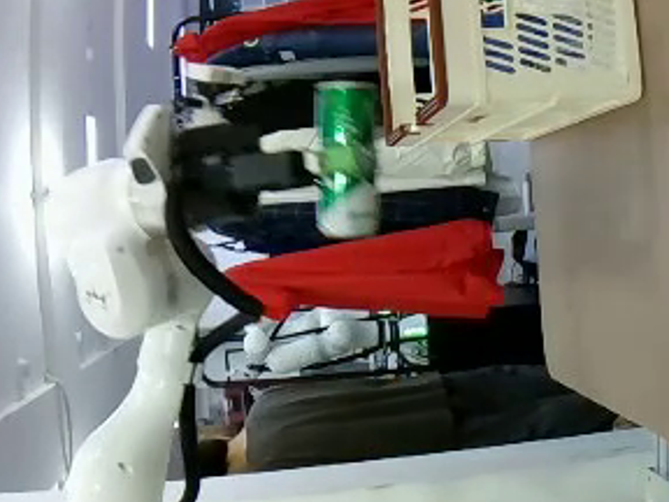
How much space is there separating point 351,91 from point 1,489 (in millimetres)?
3388

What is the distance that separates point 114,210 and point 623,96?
19.75 inches

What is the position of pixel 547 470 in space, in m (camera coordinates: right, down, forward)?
(0.536, 0.560, 2.037)

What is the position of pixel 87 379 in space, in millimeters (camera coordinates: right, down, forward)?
(-1606, 793, 5198)

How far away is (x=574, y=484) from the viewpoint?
2043mm

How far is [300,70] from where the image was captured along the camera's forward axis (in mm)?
2199

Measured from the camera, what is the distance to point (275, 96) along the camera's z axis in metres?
2.18

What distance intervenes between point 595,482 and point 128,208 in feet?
5.47

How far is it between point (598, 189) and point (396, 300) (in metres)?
1.19

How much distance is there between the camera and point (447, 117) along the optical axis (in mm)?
813

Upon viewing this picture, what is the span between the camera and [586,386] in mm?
992

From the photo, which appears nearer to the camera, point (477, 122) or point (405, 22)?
point (477, 122)

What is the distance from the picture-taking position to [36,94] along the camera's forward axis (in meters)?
4.36

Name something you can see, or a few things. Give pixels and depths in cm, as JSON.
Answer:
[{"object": "cream crate", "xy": [514, 1], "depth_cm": 75.8}]

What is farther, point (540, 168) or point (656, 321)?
point (540, 168)

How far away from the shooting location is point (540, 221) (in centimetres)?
113.1

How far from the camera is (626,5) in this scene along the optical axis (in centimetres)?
76.6

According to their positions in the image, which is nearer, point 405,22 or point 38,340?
point 405,22
